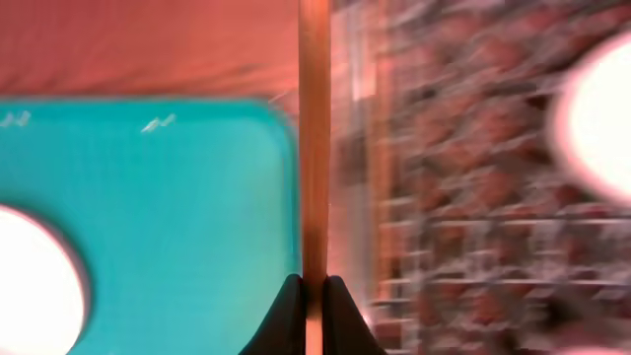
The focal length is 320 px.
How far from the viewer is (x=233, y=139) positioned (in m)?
0.291

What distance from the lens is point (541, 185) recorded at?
9.92 inches

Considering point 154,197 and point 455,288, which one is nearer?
point 455,288

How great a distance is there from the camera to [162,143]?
0.988 ft

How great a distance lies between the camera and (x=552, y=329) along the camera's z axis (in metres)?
0.265

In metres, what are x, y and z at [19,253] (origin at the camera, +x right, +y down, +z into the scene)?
(-0.312, 0.083, 0.337)

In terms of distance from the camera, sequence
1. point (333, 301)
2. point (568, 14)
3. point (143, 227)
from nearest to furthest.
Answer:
point (333, 301)
point (568, 14)
point (143, 227)

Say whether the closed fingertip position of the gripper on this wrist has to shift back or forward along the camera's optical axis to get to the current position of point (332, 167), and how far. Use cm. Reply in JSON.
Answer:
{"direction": "forward", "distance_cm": 18.7}

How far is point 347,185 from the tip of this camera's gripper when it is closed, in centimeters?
18.9

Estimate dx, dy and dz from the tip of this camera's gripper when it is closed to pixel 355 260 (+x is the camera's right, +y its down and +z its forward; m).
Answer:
(0.038, 0.041, 0.191)

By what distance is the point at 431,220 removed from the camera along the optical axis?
0.884ft

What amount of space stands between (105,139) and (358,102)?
24.4cm

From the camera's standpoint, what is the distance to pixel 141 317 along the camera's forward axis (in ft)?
1.106

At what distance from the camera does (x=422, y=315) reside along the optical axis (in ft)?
0.933

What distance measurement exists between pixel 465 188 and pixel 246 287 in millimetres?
221

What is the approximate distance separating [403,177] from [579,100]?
142 mm

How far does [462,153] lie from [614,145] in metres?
0.108

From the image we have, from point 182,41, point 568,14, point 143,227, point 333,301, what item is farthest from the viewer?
point 143,227

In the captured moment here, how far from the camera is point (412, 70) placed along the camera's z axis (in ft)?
0.839

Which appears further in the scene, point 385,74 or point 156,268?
point 156,268

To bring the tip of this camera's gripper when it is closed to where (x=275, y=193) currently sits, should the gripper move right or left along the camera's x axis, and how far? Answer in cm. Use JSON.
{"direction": "left", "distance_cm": 3.4}

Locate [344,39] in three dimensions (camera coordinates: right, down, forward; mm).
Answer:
(26, -110, 258)

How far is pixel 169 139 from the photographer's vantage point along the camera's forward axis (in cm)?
30.0

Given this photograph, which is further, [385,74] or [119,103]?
[119,103]

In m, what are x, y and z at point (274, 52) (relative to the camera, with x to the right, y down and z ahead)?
(-0.033, -0.106, 0.275)

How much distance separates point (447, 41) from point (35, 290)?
0.475m

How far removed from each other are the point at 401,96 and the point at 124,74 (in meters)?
0.253
